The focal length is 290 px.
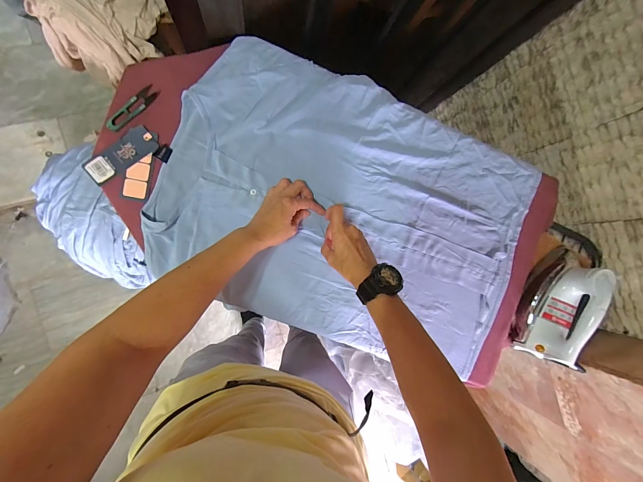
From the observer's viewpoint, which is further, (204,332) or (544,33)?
(204,332)

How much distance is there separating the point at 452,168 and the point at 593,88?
336mm

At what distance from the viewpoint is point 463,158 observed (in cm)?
57.5

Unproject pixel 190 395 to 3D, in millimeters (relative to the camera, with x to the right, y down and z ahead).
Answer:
(-190, 226, 422)

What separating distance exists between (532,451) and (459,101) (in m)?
1.063

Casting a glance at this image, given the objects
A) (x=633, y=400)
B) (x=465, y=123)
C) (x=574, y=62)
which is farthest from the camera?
(x=465, y=123)

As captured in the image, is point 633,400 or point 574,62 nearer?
point 633,400

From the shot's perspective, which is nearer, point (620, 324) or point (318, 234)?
point (318, 234)

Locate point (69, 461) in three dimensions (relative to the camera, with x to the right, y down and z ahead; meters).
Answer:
(-0.172, 0.151, 0.198)

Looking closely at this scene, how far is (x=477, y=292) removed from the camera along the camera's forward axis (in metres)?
0.589

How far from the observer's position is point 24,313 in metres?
1.138

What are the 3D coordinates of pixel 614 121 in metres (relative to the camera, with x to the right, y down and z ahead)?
(0.578, -0.236, 0.571)

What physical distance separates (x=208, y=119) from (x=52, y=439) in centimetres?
45.8

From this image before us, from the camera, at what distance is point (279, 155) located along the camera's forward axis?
0.523 meters

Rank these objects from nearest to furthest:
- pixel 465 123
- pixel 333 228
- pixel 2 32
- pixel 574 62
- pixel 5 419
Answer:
pixel 5 419 < pixel 333 228 < pixel 574 62 < pixel 465 123 < pixel 2 32

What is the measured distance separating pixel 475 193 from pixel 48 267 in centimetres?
156.0

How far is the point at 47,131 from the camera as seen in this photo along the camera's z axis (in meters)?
1.148

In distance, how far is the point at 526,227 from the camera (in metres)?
0.594

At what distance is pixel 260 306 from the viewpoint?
21.01 inches

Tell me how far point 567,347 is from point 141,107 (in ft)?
2.881

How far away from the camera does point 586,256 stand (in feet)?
2.231

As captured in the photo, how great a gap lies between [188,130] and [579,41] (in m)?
0.786

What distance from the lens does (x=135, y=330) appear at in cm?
28.5
